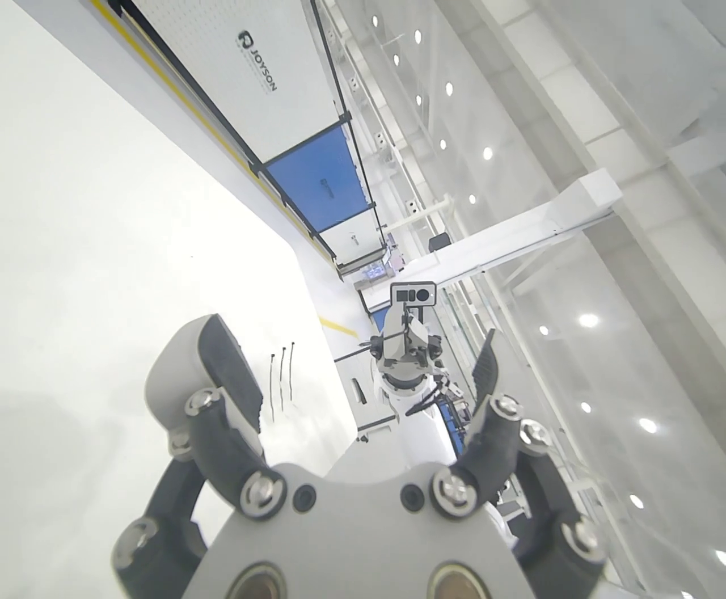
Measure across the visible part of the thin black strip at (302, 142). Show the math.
Actual span ≈ 74.9 cm
Edges: (261, 167), (350, 115)
Apparent span = √((350 - 261)² + (167 - 115)²) = 103 px
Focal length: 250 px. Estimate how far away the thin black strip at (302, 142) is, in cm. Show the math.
Depth = focal length × actual span / apparent span = 250 × 74.9 / 103 = 181.8 cm
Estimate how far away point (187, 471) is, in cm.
7.7
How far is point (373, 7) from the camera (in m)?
4.404
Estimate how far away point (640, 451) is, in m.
3.101
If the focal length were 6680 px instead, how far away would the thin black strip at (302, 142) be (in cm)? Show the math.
Depth = focal length × actual span / apparent span = 6680 × 74.9 / 103 = 4857.6 cm
